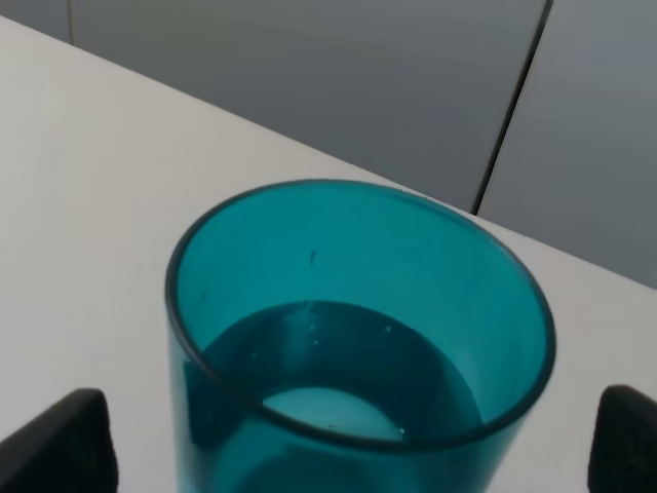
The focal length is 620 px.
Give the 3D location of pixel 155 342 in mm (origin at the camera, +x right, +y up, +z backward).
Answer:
(-66, -36, -237)

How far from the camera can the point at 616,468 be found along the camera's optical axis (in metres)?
0.116

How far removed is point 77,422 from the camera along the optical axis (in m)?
0.110

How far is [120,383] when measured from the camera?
22.0cm

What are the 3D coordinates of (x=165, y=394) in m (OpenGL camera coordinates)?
(-0.058, -0.051, -0.219)

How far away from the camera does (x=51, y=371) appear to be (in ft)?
0.721

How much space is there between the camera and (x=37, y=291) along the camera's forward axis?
0.810 feet

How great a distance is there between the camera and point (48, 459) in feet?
0.333

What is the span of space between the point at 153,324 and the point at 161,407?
0.039m

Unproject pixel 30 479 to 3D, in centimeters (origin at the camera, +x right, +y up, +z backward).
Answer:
(-4.6, -3.5, -9.6)

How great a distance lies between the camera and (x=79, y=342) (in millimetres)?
231

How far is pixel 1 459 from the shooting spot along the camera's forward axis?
3.62 inches

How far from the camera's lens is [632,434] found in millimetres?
110

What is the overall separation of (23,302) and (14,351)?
25 millimetres
